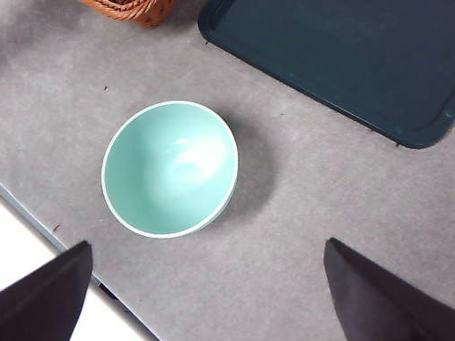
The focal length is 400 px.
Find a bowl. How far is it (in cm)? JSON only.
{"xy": [170, 164], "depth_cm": 38.9}
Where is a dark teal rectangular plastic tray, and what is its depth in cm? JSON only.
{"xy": [377, 36], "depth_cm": 37.7}
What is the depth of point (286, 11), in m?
0.413
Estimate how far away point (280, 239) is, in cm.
34.5
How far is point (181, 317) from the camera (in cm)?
34.5
